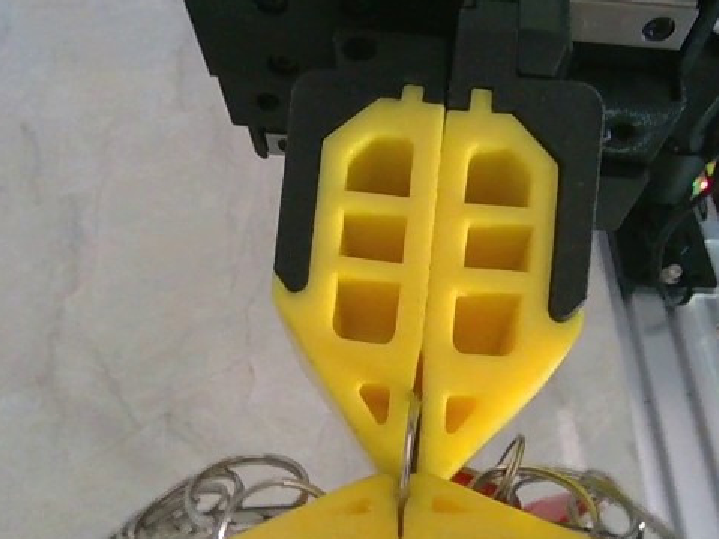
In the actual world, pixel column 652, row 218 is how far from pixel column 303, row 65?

~37.1 cm

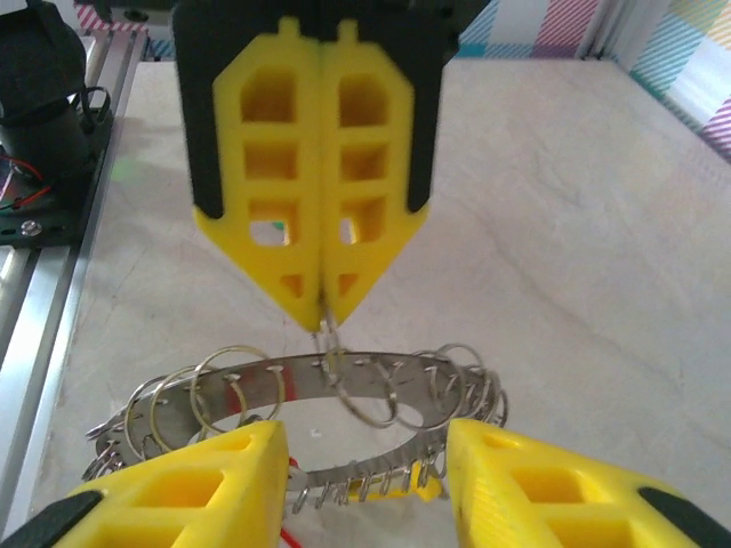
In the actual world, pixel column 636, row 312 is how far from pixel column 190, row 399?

~38.7 cm

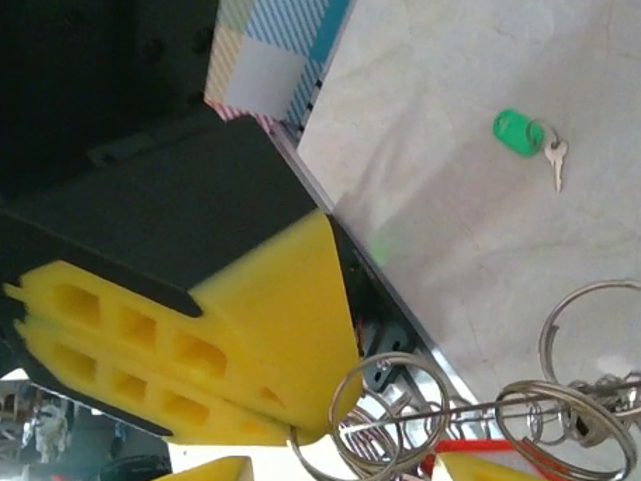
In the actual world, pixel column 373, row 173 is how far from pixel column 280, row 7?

~27.2 cm

